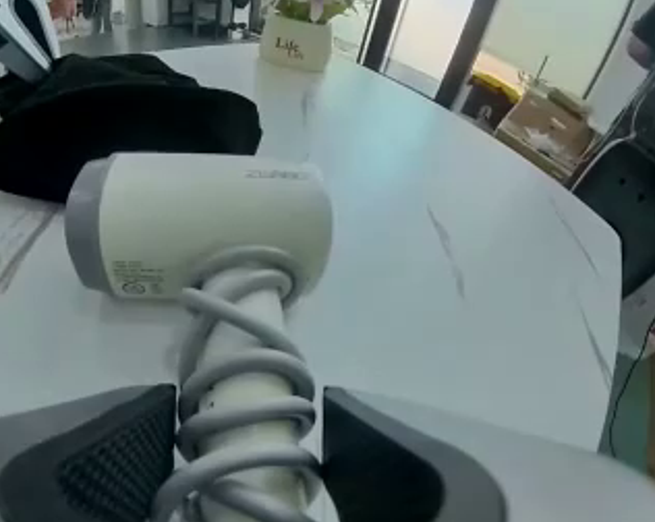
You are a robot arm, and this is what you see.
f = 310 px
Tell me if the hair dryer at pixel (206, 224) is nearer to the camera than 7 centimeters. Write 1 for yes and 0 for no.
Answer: 0
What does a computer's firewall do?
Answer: It filters network traffic.
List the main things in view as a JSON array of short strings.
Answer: ["hair dryer", "power cord", "white table", "black cloth item", "flower pot", "cardboard box", "black chair", "gripper jaws"]
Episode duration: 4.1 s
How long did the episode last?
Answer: 4.1 seconds
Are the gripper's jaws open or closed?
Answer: The gripper's jaws are open, with a gap between them.
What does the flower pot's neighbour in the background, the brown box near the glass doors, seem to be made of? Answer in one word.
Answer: Cardboard
